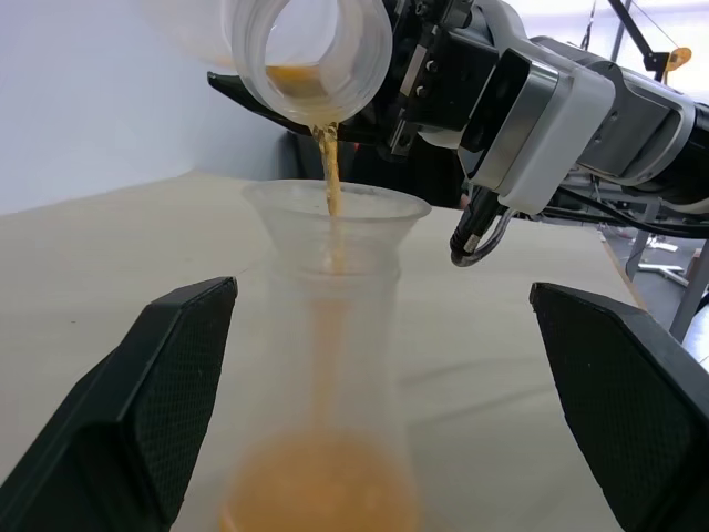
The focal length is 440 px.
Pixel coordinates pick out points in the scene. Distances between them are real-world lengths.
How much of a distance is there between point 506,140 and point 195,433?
0.436 ft

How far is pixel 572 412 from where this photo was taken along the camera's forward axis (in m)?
0.083

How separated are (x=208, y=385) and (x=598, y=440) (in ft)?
0.232

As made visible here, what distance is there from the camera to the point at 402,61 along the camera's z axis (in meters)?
0.156

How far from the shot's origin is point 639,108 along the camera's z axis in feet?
0.739

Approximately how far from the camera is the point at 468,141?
0.162 m

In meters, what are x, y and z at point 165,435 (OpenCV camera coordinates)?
(-0.028, 0.025, 0.065)

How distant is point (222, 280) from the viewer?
3.82 inches

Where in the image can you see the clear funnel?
[331, 211]

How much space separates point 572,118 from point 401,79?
0.060 meters

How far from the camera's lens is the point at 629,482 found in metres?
0.067

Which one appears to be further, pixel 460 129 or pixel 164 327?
pixel 460 129

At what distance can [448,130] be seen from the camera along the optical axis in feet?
0.527

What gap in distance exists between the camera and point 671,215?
0.916 feet

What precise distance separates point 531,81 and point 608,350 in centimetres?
10.3

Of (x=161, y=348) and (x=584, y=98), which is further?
(x=584, y=98)

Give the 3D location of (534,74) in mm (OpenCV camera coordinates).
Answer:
(59, -63, 141)

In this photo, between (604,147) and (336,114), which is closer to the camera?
(336,114)
